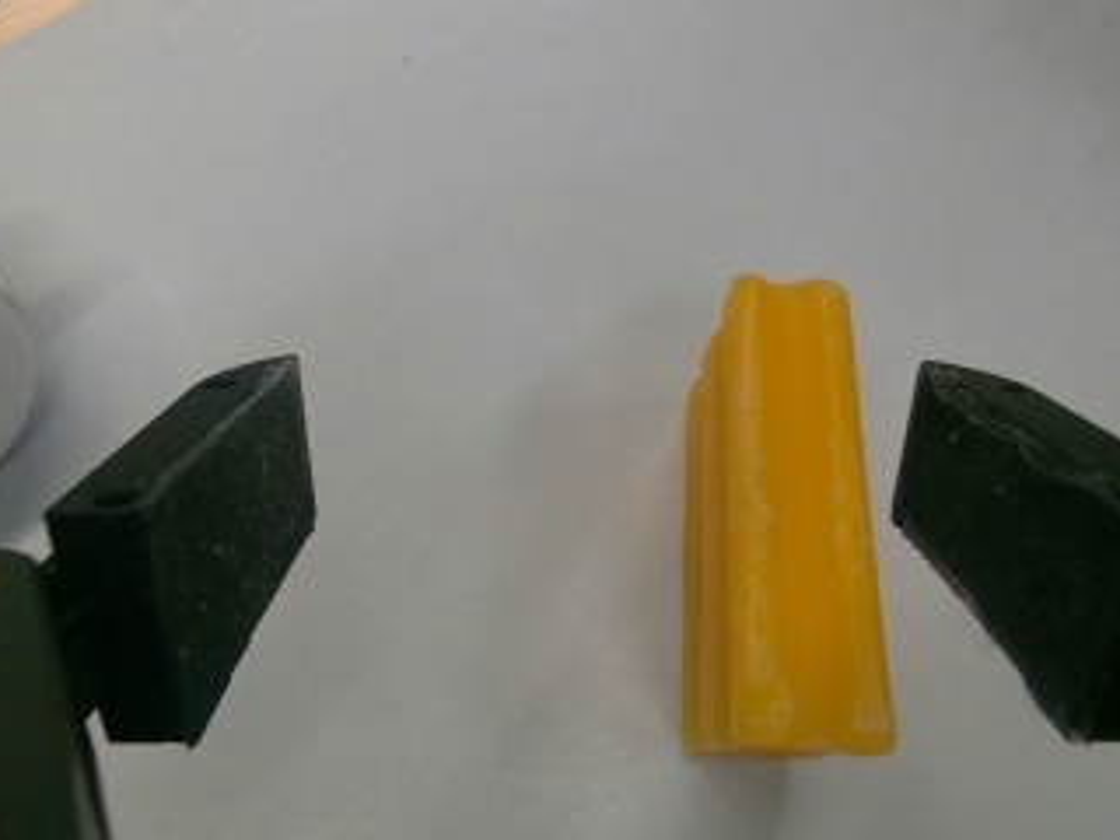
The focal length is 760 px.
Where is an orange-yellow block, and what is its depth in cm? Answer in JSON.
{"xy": [785, 642], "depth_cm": 14.8}
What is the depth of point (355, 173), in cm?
28.7
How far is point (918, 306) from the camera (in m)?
0.260
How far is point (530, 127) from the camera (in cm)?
29.4
